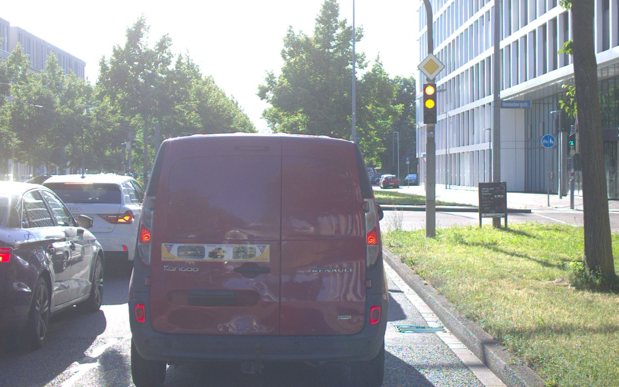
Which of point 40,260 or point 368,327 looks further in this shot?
point 40,260

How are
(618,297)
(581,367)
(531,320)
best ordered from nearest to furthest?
(581,367) → (531,320) → (618,297)

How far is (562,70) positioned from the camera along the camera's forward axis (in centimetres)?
6488

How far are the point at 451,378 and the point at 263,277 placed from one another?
6.94ft

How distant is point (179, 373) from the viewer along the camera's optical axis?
26.4 feet

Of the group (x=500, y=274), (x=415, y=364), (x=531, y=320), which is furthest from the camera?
(x=500, y=274)

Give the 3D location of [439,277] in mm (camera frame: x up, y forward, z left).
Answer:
(-1103, 15224, -1716)

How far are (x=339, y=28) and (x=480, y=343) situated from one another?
59.6 m

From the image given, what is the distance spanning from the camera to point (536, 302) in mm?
12342

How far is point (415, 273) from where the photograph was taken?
16.3 m

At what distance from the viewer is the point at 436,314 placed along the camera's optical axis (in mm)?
12636

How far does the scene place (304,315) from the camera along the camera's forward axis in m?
7.47

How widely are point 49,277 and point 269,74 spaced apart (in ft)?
197

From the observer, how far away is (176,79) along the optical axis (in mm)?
68157

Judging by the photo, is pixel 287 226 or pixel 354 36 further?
pixel 354 36

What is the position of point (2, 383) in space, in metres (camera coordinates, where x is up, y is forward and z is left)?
(-1.35, 8.29, 2.20)

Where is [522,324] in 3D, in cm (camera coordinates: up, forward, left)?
(-120, 1061, -196)

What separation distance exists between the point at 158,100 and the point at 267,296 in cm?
6148

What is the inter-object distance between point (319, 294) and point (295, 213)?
54 centimetres

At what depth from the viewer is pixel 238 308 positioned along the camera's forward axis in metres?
7.52

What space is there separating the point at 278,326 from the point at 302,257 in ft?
1.52

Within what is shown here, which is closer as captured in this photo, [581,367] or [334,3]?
[581,367]

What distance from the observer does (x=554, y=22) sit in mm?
66347
